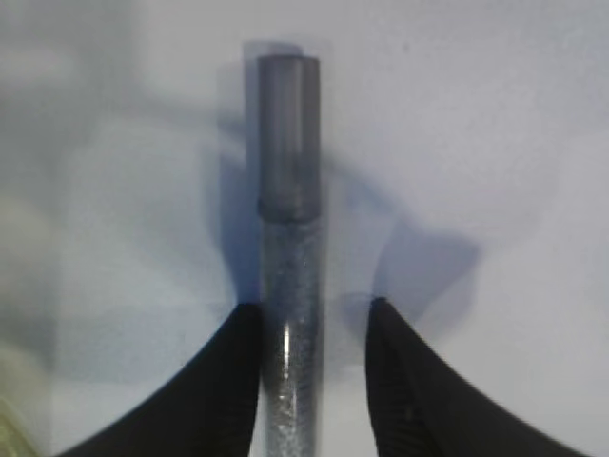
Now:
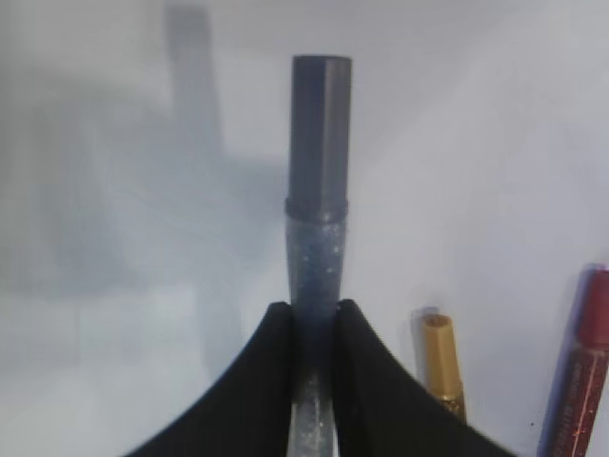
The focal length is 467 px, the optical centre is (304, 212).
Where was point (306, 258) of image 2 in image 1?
moved
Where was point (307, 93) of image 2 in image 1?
moved
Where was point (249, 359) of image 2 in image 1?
on the gripper
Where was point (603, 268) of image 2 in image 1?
out of view
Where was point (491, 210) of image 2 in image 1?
out of view
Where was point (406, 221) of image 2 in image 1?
out of view
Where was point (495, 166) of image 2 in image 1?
out of view
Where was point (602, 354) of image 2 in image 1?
out of view
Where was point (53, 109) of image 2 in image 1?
[109, 82]
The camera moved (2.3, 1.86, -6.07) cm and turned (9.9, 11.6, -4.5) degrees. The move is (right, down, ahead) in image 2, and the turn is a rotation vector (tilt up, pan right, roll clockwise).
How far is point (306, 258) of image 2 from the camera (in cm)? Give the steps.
Match in image 1: it moved, so can't triangulate
Estimated depth ≈ 10.3 cm
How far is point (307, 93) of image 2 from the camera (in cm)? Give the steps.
Match in image 1: it moved, so can't triangulate
Estimated depth ≈ 9.2 cm
